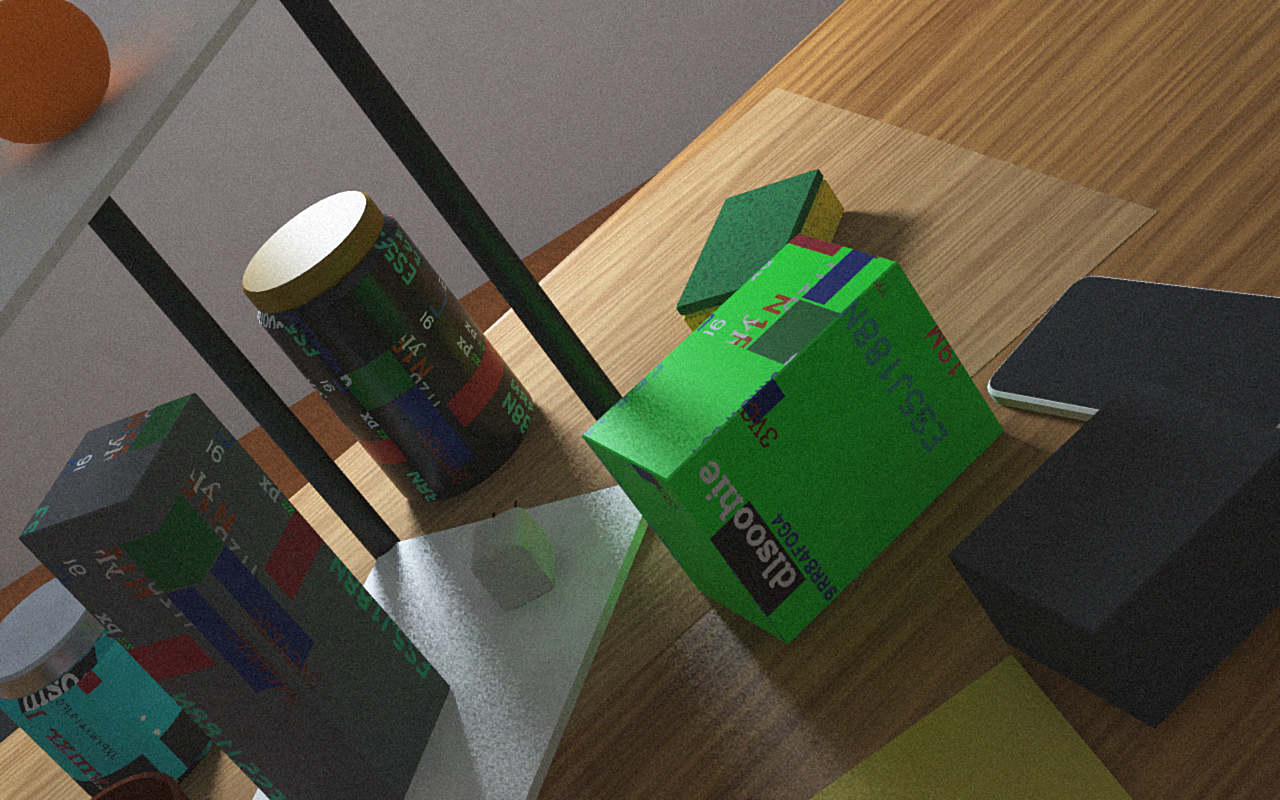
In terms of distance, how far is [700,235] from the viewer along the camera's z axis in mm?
1222

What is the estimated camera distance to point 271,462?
3.54 meters

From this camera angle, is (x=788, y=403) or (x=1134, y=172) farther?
(x=1134, y=172)

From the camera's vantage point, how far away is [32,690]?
104.4 cm

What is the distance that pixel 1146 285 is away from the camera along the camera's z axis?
934 millimetres

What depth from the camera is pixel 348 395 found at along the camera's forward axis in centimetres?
111.2

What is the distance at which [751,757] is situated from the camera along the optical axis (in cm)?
85.7

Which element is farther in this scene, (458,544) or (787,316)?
(458,544)

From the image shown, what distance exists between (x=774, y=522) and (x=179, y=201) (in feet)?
8.95

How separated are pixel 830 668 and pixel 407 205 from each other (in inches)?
107.14

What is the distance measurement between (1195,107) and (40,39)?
533 mm

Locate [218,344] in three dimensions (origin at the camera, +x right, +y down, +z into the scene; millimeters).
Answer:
(-206, -27, 1066)

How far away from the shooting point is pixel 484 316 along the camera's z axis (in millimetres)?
3508

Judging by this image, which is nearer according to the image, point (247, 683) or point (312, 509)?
point (247, 683)

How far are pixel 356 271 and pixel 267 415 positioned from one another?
8.4cm

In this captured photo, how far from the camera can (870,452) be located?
894mm

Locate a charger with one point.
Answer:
(513, 558)

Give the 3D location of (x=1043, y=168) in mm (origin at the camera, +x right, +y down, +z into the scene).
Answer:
(198, -114, 1071)
